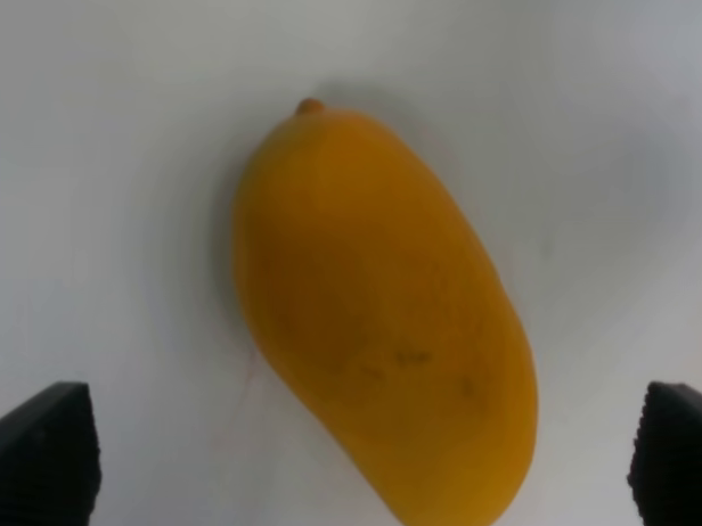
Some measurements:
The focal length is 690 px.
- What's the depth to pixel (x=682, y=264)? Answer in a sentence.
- The z-distance from the camera to pixel (x=682, y=264) is 24.6 cm.
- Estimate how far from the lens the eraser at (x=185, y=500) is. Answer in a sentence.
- I can't answer that: there isn't an eraser in the photo.
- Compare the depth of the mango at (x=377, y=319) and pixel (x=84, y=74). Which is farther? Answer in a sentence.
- Comparing the mango at (x=377, y=319) with pixel (x=84, y=74), the object at greater depth is pixel (x=84, y=74).
